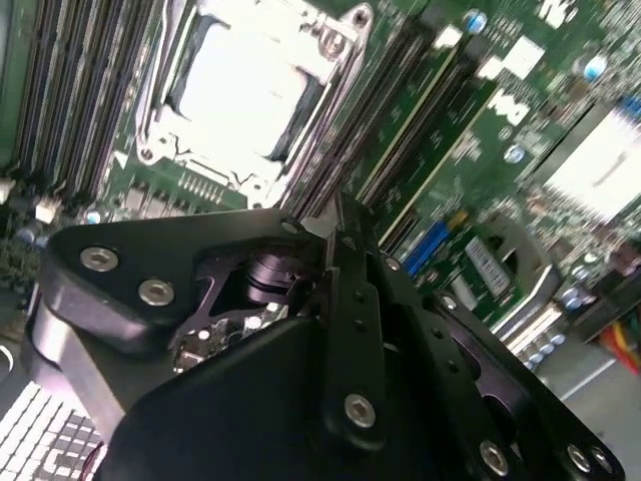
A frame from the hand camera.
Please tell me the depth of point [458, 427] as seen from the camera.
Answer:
It's about 2.7 in away.
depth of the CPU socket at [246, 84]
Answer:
Somewhere near 6.3 in.
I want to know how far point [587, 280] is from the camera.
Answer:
8.9 in or so.
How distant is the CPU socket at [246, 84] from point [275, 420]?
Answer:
Around 5.3 in, point to point.
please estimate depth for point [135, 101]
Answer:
Roughly 6.6 in from the viewpoint.
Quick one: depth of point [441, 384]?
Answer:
The camera is 3.1 in from point [441, 384].
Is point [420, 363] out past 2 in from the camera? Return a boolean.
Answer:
true
